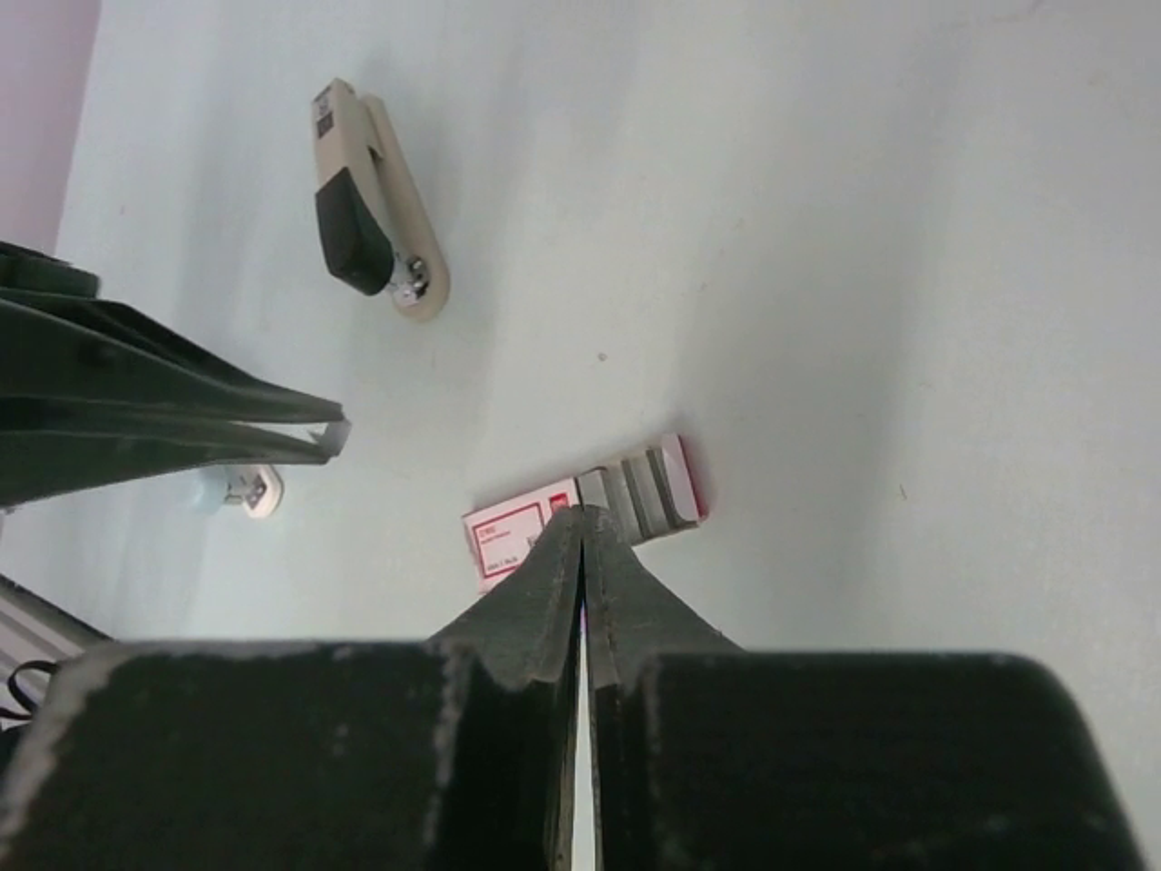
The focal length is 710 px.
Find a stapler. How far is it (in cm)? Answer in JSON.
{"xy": [381, 245], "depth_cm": 35.7}
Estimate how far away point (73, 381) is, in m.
0.165
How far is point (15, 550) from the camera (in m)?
0.621
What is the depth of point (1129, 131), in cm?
24.1
